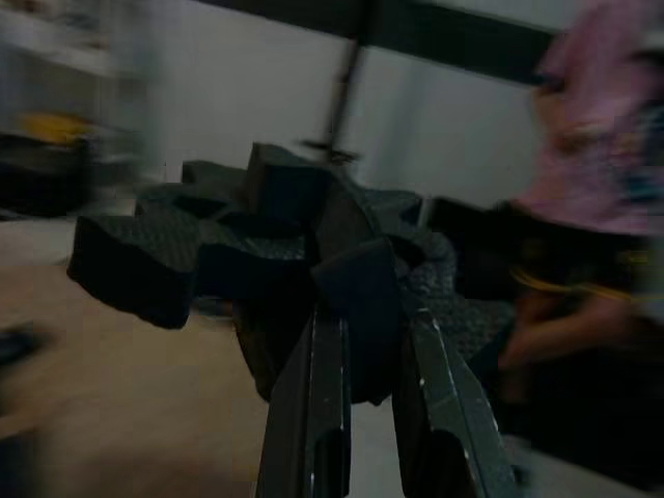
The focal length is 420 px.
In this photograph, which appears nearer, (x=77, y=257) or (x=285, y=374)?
(x=285, y=374)

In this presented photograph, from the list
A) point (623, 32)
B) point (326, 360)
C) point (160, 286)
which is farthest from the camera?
point (623, 32)

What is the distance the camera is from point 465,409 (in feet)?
0.226

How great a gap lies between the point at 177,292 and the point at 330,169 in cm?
5.1

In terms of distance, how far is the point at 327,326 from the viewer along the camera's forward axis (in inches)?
3.36

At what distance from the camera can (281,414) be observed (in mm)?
71

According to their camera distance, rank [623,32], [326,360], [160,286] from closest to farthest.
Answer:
[326,360] → [160,286] → [623,32]

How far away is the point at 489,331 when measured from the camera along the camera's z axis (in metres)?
0.096

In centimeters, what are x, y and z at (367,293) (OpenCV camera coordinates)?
(0.7, 1.0, 9.1)

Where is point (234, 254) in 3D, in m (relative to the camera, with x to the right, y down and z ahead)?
(-0.025, 0.002, 0.105)

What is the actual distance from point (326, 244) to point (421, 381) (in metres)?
0.044

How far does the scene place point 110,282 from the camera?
0.105m

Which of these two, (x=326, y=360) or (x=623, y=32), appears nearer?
(x=326, y=360)

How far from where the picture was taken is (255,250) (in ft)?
0.352

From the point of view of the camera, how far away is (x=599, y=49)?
103.0cm

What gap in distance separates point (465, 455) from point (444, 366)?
1.8 cm

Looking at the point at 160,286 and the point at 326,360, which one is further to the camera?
the point at 160,286

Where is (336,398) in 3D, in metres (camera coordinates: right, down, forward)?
(0.000, 0.025, 0.070)

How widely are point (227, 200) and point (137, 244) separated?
0.029 meters

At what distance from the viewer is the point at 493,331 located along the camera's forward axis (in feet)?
0.317

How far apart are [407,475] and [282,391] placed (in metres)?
0.026

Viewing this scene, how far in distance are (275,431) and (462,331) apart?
0.047m

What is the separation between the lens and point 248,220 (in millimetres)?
113
